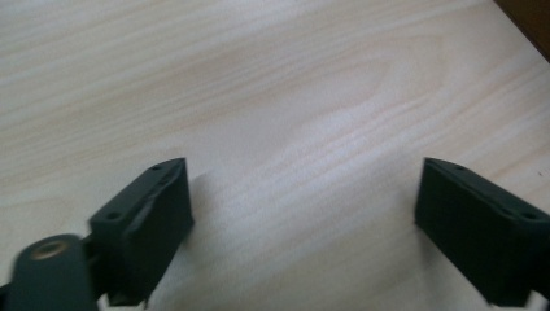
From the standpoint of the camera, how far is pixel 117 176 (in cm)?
11.0

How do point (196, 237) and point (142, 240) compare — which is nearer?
point (142, 240)

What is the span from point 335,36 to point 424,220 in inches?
3.52

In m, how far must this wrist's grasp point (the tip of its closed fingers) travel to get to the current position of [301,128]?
0.019

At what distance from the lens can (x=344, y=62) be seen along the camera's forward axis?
0.416 ft

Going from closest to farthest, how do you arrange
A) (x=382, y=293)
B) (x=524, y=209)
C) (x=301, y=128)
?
(x=524, y=209) < (x=382, y=293) < (x=301, y=128)

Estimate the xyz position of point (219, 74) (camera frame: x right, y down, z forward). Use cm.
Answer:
(-2.5, -3.6, 12.5)

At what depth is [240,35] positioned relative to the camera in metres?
0.132

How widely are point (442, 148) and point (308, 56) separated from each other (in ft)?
0.227

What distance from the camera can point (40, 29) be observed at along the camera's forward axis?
13.4 centimetres

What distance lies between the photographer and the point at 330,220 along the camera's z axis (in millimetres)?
104

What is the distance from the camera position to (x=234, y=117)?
118 mm

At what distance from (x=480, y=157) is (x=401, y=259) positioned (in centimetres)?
5.4

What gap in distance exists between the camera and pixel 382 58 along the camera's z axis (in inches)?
5.01

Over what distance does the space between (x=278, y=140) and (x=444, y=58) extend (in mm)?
85

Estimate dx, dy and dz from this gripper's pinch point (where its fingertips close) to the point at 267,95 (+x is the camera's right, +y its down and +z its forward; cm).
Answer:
(-1.3, -3.4, 0.8)

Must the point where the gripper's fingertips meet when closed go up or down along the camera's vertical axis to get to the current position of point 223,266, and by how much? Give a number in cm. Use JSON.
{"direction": "down", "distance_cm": 3.1}

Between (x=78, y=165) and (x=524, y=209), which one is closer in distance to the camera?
(x=524, y=209)

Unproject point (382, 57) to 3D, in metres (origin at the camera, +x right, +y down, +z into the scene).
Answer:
(0.048, -0.045, 0.127)

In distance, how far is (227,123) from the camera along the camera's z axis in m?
0.117

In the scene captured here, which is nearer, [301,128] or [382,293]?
[382,293]

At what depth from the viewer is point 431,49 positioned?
0.129 meters

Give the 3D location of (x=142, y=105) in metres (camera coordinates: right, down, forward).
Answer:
(-0.057, -0.022, 0.121)

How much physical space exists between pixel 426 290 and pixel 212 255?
0.247 ft

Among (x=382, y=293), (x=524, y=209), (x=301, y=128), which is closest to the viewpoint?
(x=524, y=209)

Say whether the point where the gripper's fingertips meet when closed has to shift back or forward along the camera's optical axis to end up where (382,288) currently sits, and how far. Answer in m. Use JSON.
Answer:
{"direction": "back", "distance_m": 0.018}

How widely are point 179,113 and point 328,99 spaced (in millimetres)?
64
